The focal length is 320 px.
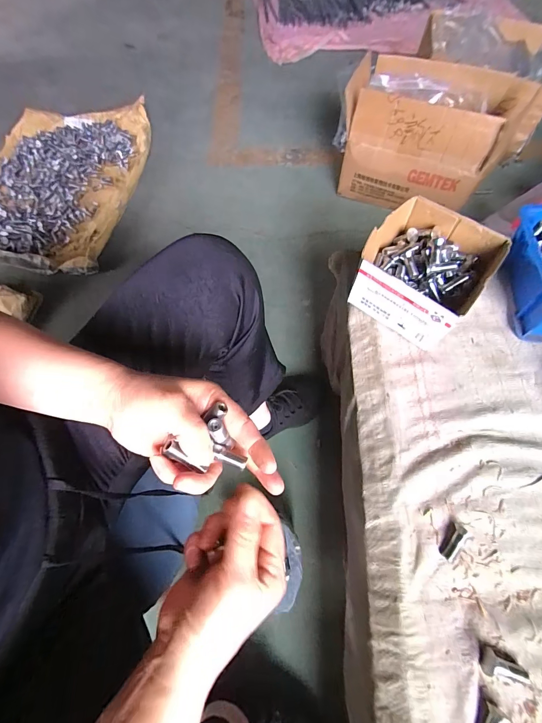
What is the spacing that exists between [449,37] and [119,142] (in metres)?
1.107

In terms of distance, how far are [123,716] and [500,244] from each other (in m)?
0.558

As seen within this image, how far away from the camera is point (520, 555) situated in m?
0.324

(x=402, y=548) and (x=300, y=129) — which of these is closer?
(x=402, y=548)

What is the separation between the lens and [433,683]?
0.282 m

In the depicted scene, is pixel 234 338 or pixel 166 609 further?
pixel 234 338

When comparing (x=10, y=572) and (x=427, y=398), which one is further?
(x=427, y=398)

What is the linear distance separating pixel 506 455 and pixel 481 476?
0.041 meters

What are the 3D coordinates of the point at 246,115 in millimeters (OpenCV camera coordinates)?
(-92, -935, 1231)

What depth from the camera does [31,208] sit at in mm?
1007

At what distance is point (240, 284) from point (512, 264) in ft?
1.302

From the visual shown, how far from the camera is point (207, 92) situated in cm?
125.5

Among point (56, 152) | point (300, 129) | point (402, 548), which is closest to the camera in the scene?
point (402, 548)

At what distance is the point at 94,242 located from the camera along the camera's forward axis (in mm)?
898

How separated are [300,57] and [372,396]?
1753 millimetres

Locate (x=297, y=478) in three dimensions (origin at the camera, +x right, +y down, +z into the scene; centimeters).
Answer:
(5.3, 23.4, 64.8)

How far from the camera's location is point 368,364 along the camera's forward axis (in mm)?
422

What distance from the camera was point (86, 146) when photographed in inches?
44.36

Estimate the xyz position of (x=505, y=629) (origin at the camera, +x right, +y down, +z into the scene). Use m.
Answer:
(0.216, 0.247, 0.299)

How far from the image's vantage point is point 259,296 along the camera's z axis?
1.271 ft

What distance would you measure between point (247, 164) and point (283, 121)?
343 mm

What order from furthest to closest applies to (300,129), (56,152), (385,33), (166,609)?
(385,33) > (300,129) > (56,152) > (166,609)

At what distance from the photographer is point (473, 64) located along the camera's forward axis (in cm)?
83.4
